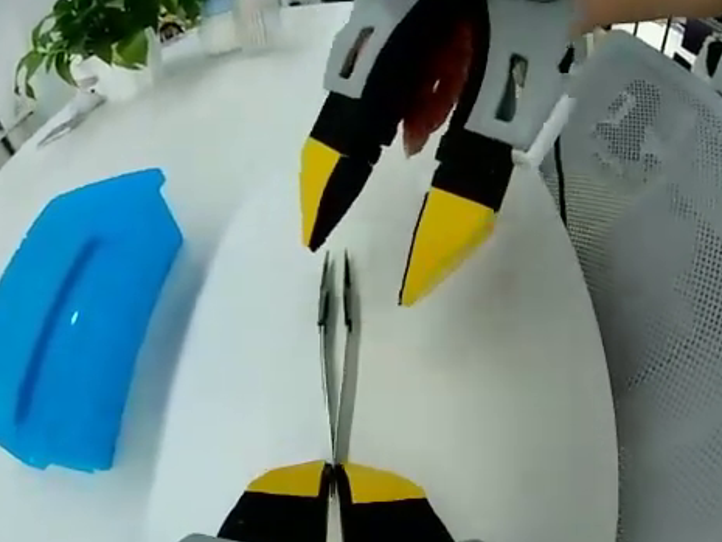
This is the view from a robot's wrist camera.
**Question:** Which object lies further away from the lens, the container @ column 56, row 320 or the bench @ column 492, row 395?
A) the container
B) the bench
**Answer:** A

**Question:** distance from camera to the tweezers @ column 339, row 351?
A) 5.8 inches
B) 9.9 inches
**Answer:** A

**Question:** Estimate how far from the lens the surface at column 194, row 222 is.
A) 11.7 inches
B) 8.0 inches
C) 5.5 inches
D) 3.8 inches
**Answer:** B

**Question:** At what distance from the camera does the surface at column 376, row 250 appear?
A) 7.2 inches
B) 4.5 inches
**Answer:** A

